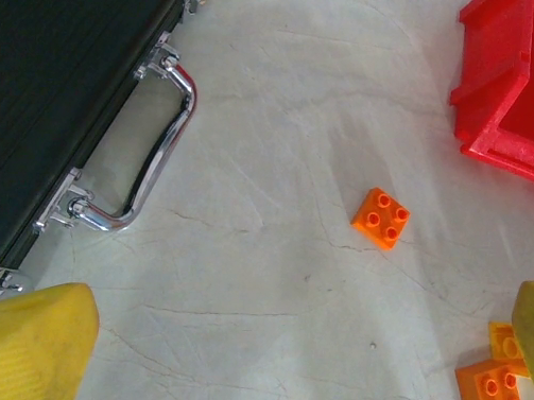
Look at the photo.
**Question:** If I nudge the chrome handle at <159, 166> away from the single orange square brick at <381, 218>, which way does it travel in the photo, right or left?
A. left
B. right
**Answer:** A

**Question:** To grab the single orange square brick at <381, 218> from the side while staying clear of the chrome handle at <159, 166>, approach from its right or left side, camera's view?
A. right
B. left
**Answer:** A

